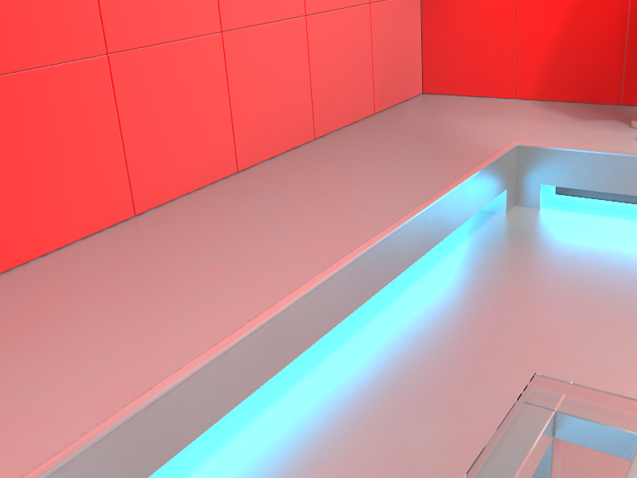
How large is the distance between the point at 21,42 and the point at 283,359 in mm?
1062

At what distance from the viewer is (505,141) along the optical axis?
285 centimetres

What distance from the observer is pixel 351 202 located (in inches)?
90.8

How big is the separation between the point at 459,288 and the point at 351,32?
143cm

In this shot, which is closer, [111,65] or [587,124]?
[111,65]

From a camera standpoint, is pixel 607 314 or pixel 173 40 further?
pixel 173 40

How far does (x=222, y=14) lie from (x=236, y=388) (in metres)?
1.44

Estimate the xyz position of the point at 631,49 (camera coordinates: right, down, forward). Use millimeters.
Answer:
(1373, -831, 3182)

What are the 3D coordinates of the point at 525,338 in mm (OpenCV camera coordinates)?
(553, 265, 1953)

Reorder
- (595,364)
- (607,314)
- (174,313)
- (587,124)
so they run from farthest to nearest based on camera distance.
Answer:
1. (587,124)
2. (607,314)
3. (595,364)
4. (174,313)

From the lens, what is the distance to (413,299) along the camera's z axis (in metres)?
2.21

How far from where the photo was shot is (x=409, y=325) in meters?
2.06

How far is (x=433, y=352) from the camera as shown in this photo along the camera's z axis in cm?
192

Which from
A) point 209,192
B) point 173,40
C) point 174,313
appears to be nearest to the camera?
point 174,313

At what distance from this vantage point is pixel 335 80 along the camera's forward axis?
314cm

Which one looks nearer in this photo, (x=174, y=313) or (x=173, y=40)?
(x=174, y=313)

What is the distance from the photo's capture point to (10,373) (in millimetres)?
1493

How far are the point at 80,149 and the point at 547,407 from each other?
6.03 feet

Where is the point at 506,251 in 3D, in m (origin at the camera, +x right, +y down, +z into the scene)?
(0.64, 0.04, 2.49)

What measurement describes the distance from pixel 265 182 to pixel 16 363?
1.22 m

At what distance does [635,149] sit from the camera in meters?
2.63

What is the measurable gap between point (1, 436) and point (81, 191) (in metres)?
0.98

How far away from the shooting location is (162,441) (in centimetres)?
141
